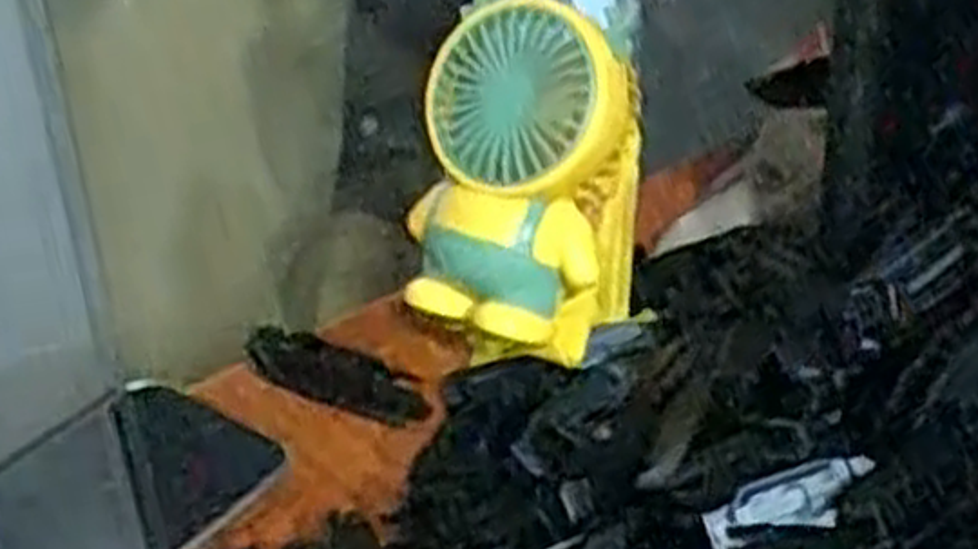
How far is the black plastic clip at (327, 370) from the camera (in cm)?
52.0
